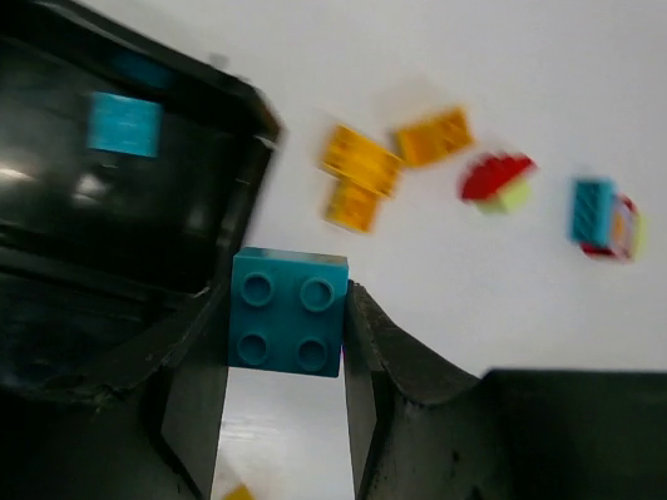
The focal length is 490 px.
Input: Does the width of the yellow brick @ x=357, y=158 exceed 10 mm? Return JSON.
Output: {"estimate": true}
Input: Given the cyan brick @ x=287, y=295, is the yellow brick @ x=357, y=158 down or up from it in the picture? Return JSON.
Output: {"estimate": "up"}
Input: Does the yellow brick @ x=357, y=158 lie farther from the camera than the cyan brick @ x=287, y=295, or closer to it? Return JSON.
Output: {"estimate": "farther"}
